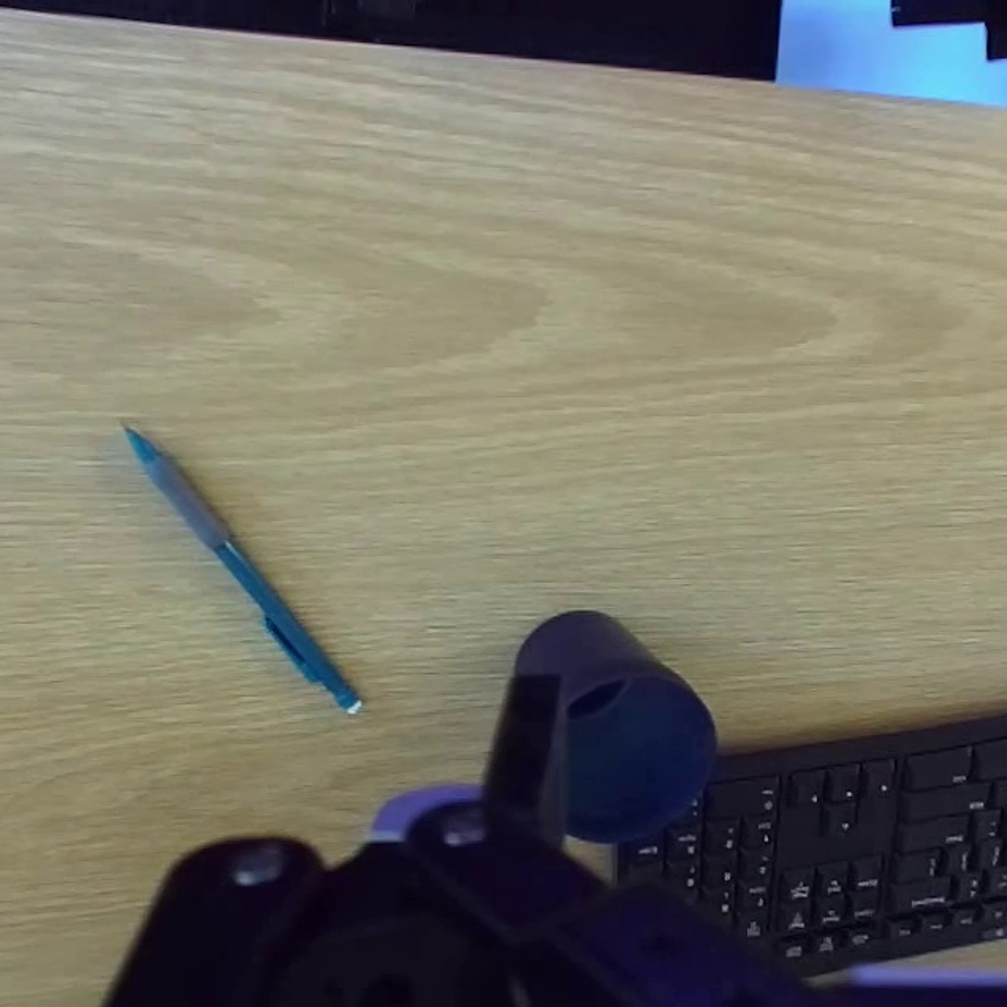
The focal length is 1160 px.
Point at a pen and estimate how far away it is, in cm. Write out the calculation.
Position in the image: (160, 469)
Endpoints: (128, 426), (352, 713)
Span in the image = sqrt((352 - 128)**2 + (713 - 426)**2) = 364 px
Real span ~ 14.3 cm
Distance from the camera = focal length * real span / span in the image = 1160 * 14.3 / 364 = 45.6 cm
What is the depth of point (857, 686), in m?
0.563
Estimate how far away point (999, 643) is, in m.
0.577
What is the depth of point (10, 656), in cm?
44.3
